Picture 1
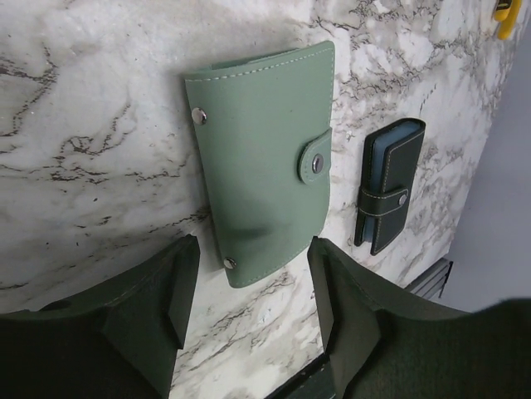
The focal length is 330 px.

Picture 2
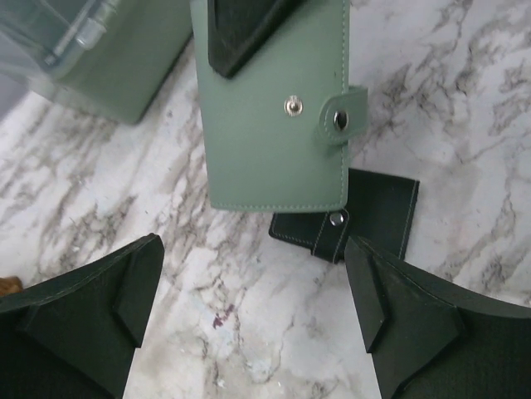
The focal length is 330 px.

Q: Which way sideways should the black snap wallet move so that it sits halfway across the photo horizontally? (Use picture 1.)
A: left
